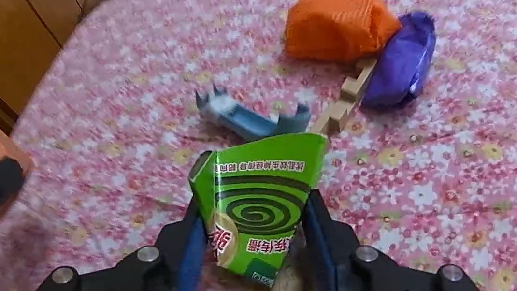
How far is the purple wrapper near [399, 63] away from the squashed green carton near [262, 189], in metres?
0.106 m
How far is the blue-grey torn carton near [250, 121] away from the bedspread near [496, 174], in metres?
0.139 m
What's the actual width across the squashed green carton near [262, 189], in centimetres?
4.5 cm
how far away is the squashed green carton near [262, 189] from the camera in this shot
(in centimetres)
11.0 cm
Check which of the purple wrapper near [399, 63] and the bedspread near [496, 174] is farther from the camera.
the purple wrapper
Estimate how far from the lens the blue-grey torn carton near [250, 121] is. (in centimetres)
16.2 cm
